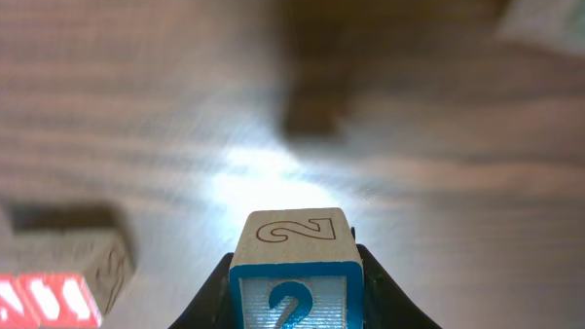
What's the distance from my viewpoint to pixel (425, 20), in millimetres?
110 millimetres
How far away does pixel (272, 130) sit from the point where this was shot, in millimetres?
129 millimetres
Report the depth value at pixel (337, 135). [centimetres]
12.8 centimetres
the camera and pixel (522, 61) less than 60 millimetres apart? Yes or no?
no
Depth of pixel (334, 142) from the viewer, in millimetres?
130 millimetres
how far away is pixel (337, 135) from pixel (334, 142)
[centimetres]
0.3 centimetres
